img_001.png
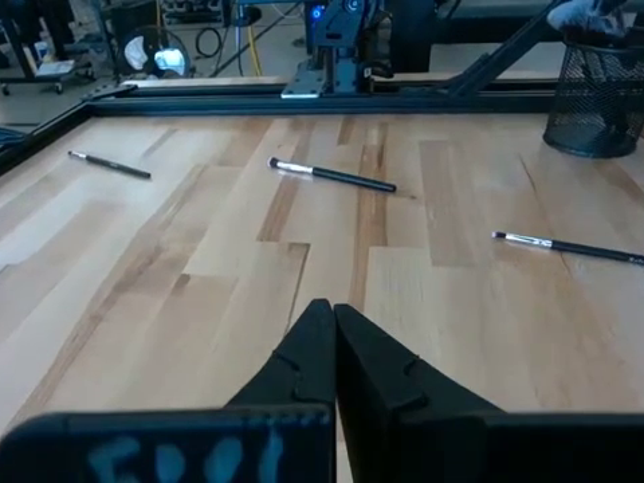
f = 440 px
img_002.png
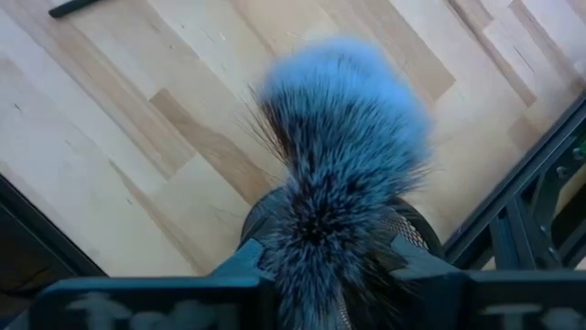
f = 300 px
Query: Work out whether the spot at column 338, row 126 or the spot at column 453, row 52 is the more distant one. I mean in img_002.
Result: the spot at column 453, row 52
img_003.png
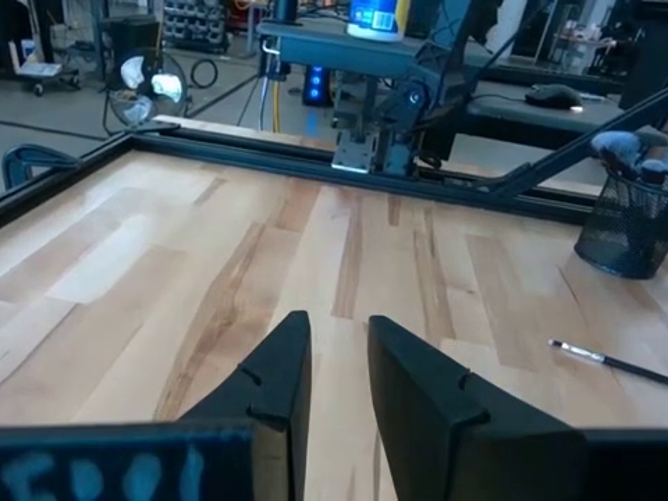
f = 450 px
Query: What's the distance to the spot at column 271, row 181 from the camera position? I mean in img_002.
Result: approx. 20.7 centimeters
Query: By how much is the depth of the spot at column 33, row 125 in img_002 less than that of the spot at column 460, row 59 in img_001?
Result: 65.2 centimeters
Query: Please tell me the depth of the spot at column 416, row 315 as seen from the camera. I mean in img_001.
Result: approx. 26.7 centimeters
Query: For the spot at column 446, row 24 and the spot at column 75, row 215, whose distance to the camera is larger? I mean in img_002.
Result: the spot at column 446, row 24
